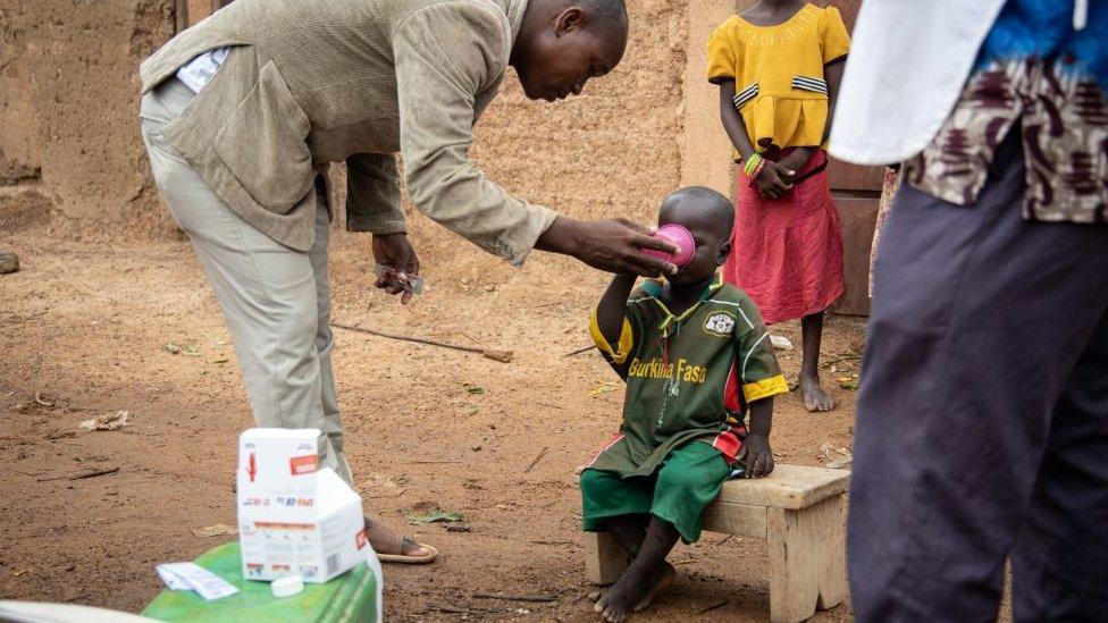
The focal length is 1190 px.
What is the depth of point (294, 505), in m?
2.291
